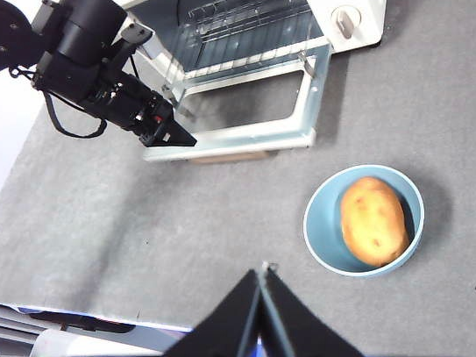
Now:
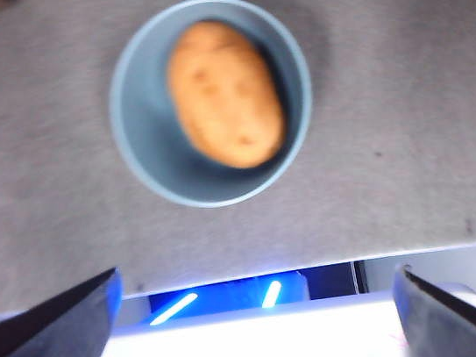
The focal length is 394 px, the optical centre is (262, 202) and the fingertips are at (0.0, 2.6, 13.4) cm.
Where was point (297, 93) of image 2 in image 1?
[417, 226]
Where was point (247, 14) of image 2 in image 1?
[397, 178]
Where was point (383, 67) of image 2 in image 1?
out of view
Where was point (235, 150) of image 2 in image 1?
[368, 246]
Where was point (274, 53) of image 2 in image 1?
[410, 204]
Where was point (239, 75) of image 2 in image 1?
[382, 204]
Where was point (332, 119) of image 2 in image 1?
[444, 255]
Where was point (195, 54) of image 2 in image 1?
[359, 190]
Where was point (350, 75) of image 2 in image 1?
[462, 231]
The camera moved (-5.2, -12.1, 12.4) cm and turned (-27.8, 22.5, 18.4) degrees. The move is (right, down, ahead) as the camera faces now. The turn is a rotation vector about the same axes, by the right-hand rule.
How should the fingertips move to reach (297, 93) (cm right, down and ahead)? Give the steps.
Same point in image 1: (417, 226)
Lens distortion: small
Corrected for the turn = (417, 226) rotated by (27.8, -22.5, -18.4) degrees = (230, 1)
Shift in y = 1 - 93 = -92 px
Pixels from centre = 1 - 202 = -201 px
Depth = (focal length × move down - pixels from centre × move ahead) / shift = (394 × (-12.1) - (-201) × 12.4) / (-92) = (-4767.4 - (-2492.4)) / (-92) = -2275 / (-92) = 24.7 cm
Right of the camera = (x - centre x) × depth / focal length = (297 - 262) × 24.7 / 394 = 2.2 cm
Down from the camera = (y - centre y) × depth / focal length = (93 - 202) × 24.7 / 394 = -6.8 cm
Offset = (right, down, depth) - fingertips = (2.2, -6.8, 24.7) - (0.0, 2.6, 13.4) = (2.2, -9.4, 11.3) cm
Between the fingers? no
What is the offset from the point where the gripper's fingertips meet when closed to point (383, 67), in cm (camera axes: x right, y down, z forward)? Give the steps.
Same point in image 1: out of view, so can't triangulate
Depth by eye ≈ 26.9 cm
Right of the camera = (x - centre x) × depth / focal length = (383 - 262) × 26.9 / 394 = 8.3 cm
Down from the camera = (y - centre y) × depth / focal length = (67 - 202) × 26.9 / 394 = -9.2 cm
Offset = (right, down, depth) - fingertips = (8.3, -9.2, 26.9) - (0.0, 2.6, 13.4) = (8.3, -11.8, 13.5) cm
Between the fingers? no
